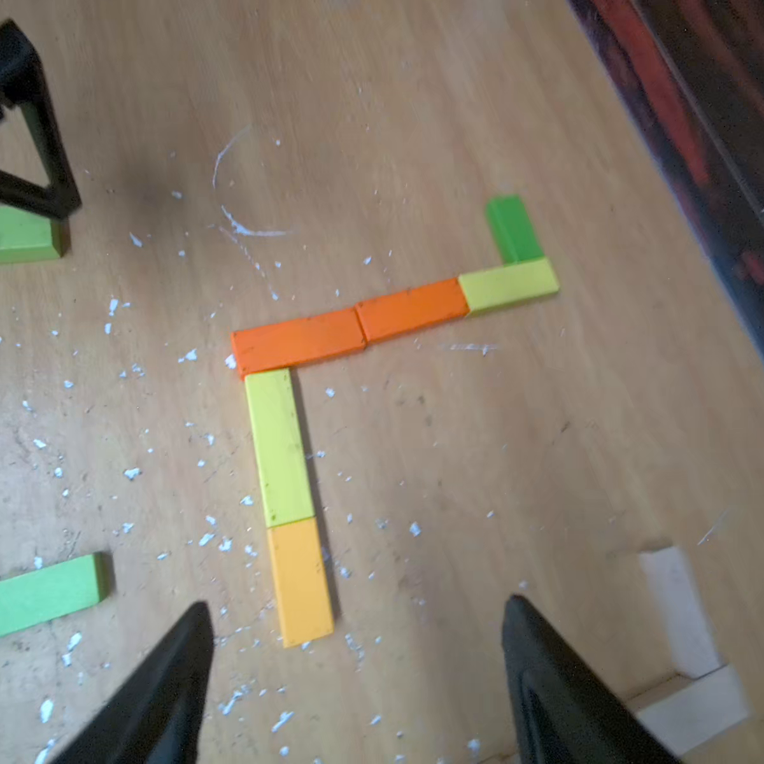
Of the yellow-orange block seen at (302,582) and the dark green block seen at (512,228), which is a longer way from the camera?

The dark green block is deeper.

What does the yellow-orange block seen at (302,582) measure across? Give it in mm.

30 mm or so.

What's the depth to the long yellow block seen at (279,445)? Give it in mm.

Roughly 268 mm from the viewpoint.

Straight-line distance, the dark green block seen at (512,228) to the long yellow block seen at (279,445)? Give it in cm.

Around 26.3 cm.

